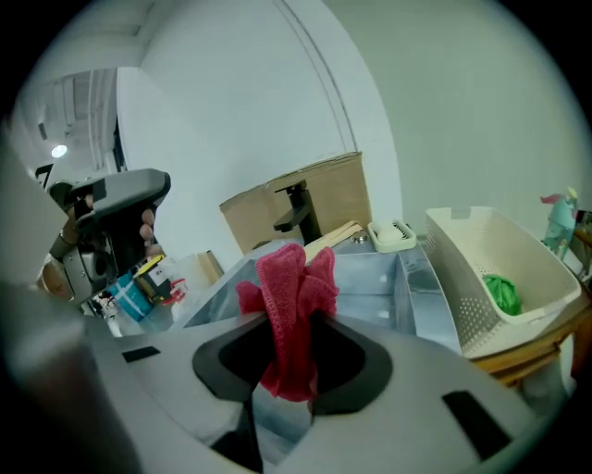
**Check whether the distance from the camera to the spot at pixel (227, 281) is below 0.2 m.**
no

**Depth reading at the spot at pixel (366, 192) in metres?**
0.337

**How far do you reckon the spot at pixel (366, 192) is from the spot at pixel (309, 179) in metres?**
0.162

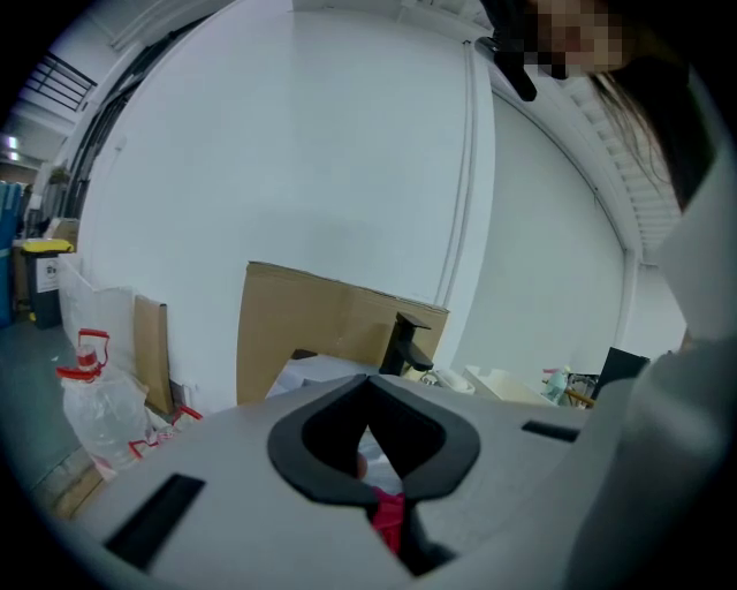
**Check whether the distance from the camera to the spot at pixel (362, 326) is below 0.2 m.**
no

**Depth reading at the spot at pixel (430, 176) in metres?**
0.493

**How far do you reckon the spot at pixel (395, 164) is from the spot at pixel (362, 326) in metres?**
0.516

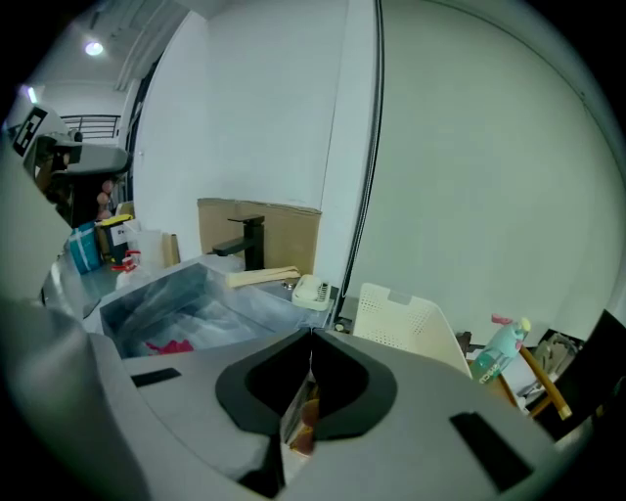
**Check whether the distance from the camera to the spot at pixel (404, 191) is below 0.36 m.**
no

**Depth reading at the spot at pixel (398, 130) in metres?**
0.412

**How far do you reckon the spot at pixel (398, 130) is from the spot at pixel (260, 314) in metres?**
0.785

